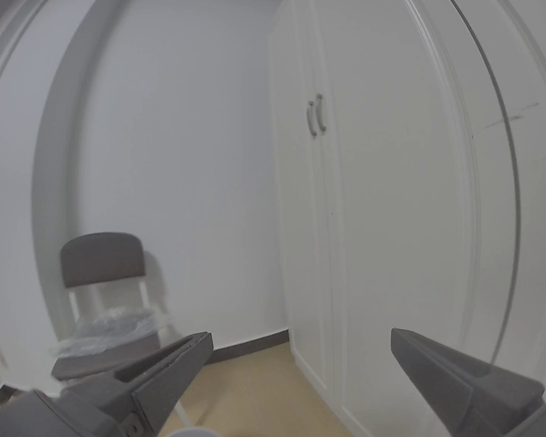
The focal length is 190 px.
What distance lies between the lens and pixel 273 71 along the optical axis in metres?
0.78

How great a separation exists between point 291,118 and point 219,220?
598mm

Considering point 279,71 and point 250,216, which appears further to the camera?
point 250,216

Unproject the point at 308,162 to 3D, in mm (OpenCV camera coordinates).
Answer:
(102, -166, 557)

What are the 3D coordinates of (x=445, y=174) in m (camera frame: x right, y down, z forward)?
(0.229, -0.066, 0.199)

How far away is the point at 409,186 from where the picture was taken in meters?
0.26

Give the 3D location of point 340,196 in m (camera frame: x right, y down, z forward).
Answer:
(0.155, -0.051, 0.427)

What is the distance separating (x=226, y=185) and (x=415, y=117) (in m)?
0.90

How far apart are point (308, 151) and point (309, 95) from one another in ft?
0.56

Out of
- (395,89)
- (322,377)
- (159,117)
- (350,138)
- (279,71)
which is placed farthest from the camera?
(159,117)

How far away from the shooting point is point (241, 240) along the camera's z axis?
102.2cm

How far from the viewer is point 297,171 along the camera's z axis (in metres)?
0.63

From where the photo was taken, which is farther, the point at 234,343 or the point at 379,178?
the point at 234,343

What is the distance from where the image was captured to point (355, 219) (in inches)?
15.24

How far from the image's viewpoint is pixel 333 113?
0.42 meters

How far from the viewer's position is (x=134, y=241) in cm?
77.0

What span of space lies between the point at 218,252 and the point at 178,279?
245 millimetres

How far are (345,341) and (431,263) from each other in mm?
335

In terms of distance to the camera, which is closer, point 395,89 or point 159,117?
point 395,89

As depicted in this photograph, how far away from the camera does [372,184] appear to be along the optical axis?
13.17 inches

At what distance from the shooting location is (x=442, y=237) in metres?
0.21

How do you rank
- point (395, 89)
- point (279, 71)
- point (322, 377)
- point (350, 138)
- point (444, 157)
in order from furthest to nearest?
point (279, 71), point (322, 377), point (350, 138), point (395, 89), point (444, 157)

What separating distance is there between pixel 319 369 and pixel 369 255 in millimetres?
545
